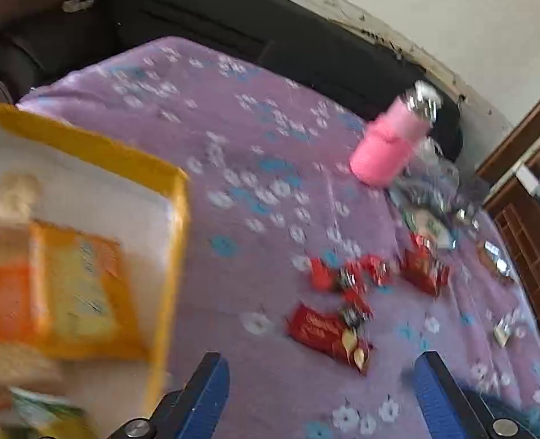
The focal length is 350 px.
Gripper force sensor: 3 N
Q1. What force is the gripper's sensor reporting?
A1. The gripper's force sensor is reporting 3 N.

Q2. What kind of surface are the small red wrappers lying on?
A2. A purple floral cloth

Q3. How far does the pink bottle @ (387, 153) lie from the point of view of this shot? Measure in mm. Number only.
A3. 443

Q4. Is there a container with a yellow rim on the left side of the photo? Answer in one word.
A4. Yes

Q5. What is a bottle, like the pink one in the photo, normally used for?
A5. A bottle is normally used for holding liquid.

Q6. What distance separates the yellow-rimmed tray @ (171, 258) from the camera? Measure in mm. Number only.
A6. 213

